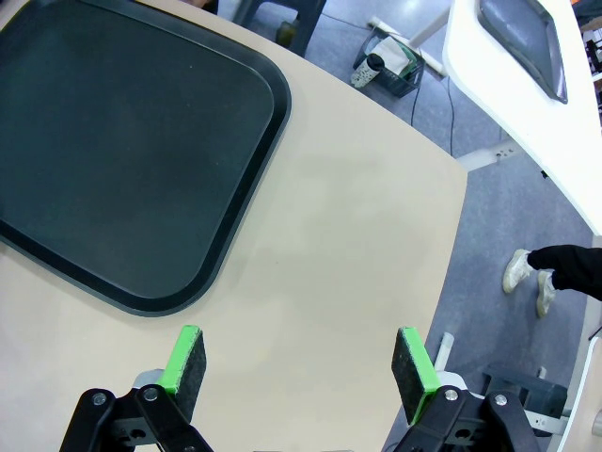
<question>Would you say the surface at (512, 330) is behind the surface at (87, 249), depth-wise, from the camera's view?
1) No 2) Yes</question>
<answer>2) Yes</answer>
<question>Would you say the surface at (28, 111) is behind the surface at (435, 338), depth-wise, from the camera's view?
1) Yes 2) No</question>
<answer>2) No</answer>
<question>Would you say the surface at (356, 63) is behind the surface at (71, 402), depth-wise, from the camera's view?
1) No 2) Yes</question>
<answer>2) Yes</answer>
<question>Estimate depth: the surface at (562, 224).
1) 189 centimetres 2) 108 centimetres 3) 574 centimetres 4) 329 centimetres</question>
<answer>1) 189 centimetres</answer>
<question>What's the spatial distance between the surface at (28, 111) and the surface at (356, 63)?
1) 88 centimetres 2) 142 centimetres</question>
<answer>2) 142 centimetres</answer>
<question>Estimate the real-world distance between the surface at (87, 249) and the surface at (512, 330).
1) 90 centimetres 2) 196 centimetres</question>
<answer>2) 196 centimetres</answer>
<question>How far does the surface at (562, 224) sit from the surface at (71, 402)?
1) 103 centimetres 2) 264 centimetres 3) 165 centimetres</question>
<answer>2) 264 centimetres</answer>
